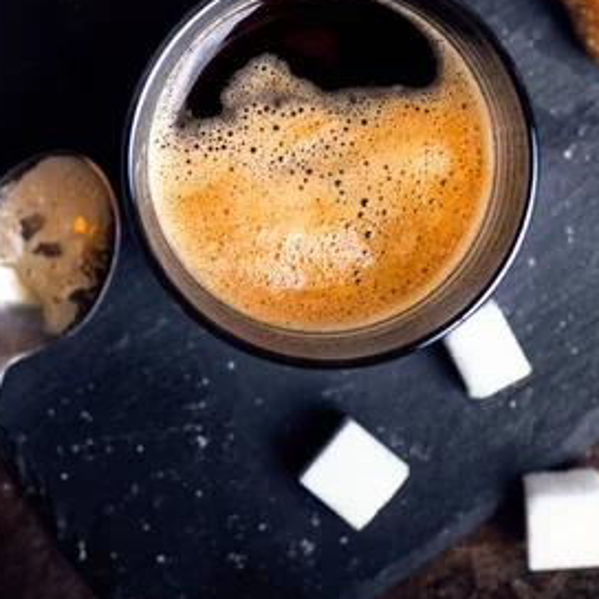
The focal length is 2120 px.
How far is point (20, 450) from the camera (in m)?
0.429
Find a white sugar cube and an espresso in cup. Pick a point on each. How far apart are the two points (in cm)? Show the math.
White sugar cube: at (355, 474), depth ≈ 42.8 cm
Espresso in cup: at (329, 164), depth ≈ 39.3 cm
Difference across the image ≈ 6.5 cm
Depth difference = 42.8 − 39.3 = 3.5 cm
Straight-line distance = √(difference across the image² + depth difference²) = √(6.5² + 3.5²) = 7.4 cm
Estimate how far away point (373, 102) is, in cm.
39.4
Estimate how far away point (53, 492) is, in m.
0.430
